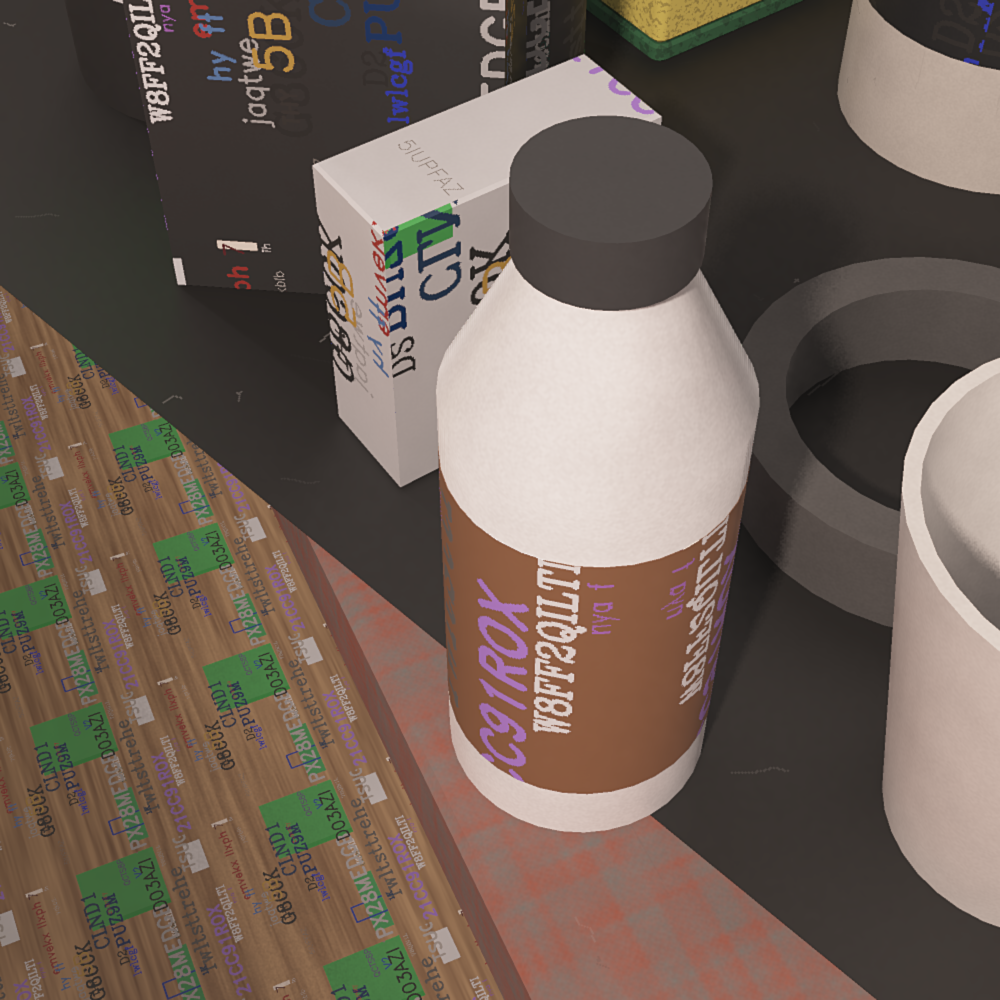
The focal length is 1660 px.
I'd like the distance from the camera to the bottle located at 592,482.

About 25.9 cm.

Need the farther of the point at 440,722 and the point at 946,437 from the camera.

The point at 440,722.

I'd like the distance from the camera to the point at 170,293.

About 44.3 cm.

